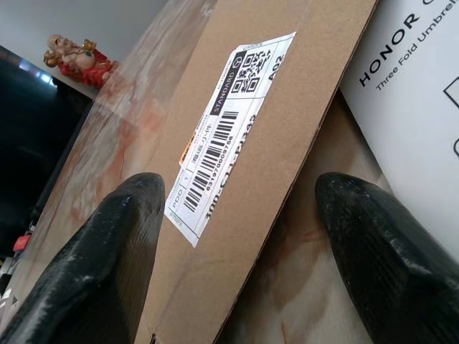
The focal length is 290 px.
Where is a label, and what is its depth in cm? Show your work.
Location: (225, 125)
Opposite edges: (177, 228), (263, 42)
Span in the image = √((263 - 177)² + (228 - 42)²) = 205 px
Real span ≈ 10.4 cm
Depth = focal length · real span / span in the image = 290 · 10.4 / 205 = 14.7 cm
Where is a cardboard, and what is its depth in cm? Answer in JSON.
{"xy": [196, 283], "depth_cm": 11.2}
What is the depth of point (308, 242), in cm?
10.3
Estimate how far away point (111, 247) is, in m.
0.06
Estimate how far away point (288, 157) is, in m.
0.10
